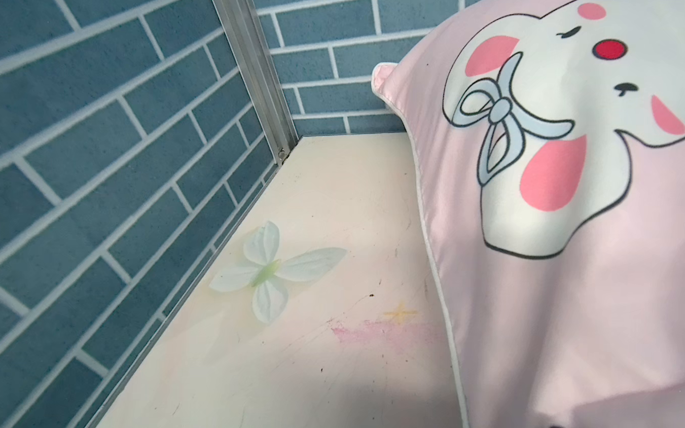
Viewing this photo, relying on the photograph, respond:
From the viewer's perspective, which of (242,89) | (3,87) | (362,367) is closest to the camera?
(362,367)

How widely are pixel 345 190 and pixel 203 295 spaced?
0.554ft

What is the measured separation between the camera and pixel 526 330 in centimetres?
10.9

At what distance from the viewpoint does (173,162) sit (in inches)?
15.08

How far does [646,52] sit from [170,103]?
39.1cm

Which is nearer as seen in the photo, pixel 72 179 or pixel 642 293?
pixel 642 293

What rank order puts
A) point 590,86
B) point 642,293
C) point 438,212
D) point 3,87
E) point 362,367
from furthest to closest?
point 3,87 > point 362,367 > point 438,212 > point 590,86 > point 642,293

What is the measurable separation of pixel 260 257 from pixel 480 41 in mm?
246

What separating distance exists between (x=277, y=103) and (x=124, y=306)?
11.63 inches

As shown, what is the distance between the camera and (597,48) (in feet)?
0.470

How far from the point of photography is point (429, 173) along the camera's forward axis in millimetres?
212

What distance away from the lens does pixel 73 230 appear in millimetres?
299

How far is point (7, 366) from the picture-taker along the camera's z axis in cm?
26.2

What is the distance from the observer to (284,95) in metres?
0.506

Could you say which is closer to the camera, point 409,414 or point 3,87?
point 409,414

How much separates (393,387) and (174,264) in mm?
286

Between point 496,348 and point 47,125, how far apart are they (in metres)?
0.337

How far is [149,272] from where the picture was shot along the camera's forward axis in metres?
0.364

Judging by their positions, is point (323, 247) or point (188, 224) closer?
point (323, 247)

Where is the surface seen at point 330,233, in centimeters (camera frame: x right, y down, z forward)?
(-1.0, 1.9, 33.3)

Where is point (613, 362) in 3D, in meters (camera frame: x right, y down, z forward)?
(0.070, 0.036, 0.079)

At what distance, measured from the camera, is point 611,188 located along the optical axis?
10.5 centimetres

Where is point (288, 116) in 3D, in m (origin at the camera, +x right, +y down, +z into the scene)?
(-0.076, -0.131, 0.517)
